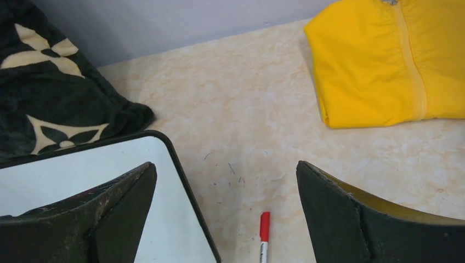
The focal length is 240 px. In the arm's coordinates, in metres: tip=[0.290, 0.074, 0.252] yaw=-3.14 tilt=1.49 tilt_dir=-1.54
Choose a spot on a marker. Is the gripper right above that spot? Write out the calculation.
Marker: at (265, 216)
Spot straight below the gripper: (274, 240)
Error right in the picture ≈ -0.009 m
Error up in the picture ≈ 0.032 m
Picture right, in the arm's axes = (cos(yaw), sin(yaw)) = (cos(-3.14), sin(-3.14)) = (-1.000, -0.002)
Picture up, in the arm's axes = (-sin(yaw), cos(yaw)) = (0.002, -1.000)
Move = error right · picture right + error up · picture up = -0.009 · (-1.000, -0.002) + 0.032 · (0.002, -1.000) = (0.009, -0.032) m
Goal = tip + move = (0.290, 0.074) + (0.009, -0.032) = (0.299, 0.042) m
Length of the move = √(0.009² + (-0.032)²) = 0.033 m
Lined up (within 0.02 m)? 0.033 ≥ 0.02, so no
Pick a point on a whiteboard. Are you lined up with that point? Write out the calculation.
Whiteboard: at (41, 182)
Spot straight below the gripper: (274, 240)
Error right in the picture ≈ -0.235 m
Error up in the picture ≈ 0.038 m
Picture right, in the arm's axes = (cos(yaw), sin(yaw)) = (cos(-3.14), sin(-3.14)) = (-1.000, -0.002)
Picture up, in the arm's axes = (-sin(yaw), cos(yaw)) = (0.002, -1.000)
Move = error right · picture right + error up · picture up = -0.235 · (-1.000, -0.002) + 0.038 · (0.002, -1.000) = (0.235, -0.038) m
Goal = tip + move = (0.290, 0.074) + (0.235, -0.038) = (0.525, 0.036) m
Length of the move = √(0.235² + (-0.038)²) = 0.238 m
Lined up (within 0.02 m)? 0.238 ≥ 0.02, so no
